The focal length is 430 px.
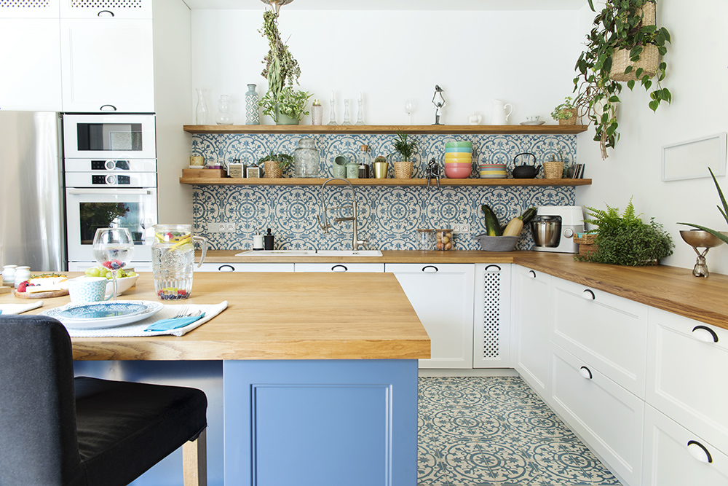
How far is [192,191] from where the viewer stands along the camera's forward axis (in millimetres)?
3590

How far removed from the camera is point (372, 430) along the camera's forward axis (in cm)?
97

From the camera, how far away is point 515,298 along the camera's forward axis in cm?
297

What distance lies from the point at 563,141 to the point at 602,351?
2226 mm

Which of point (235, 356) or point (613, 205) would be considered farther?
point (613, 205)

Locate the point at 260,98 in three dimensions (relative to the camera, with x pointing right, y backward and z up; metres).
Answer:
(-0.84, -3.51, 1.18)

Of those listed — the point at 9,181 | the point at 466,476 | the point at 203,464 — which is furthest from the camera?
the point at 9,181

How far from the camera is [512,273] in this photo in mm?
3012

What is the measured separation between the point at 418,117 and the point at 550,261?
1.59m

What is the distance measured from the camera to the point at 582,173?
339 centimetres

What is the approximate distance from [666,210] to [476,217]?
1397 mm

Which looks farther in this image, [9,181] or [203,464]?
[9,181]

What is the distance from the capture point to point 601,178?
3.14 metres

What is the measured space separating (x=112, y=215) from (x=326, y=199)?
1.55 meters

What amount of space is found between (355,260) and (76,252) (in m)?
1.90

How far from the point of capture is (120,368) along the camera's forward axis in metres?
1.38

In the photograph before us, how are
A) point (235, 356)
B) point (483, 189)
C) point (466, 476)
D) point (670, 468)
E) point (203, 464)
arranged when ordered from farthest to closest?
point (483, 189)
point (466, 476)
point (670, 468)
point (203, 464)
point (235, 356)

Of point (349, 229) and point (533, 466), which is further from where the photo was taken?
point (349, 229)

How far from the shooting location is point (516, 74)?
11.6 feet

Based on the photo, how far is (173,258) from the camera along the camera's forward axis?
4.33ft

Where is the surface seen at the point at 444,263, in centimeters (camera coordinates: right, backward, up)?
(56, -300, -14)

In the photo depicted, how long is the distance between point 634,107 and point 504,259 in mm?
1225

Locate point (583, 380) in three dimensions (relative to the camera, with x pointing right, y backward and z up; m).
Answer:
(1.03, -2.03, -0.65)
